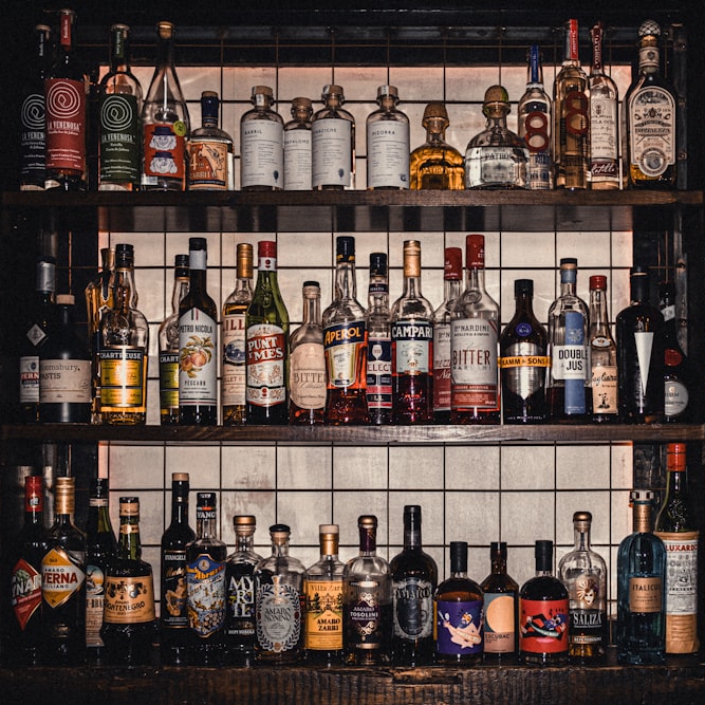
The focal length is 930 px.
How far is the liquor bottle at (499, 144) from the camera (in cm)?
184.3
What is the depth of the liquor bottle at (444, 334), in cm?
185.3
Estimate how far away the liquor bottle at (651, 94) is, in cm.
183.3
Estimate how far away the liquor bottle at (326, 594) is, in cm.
173.2
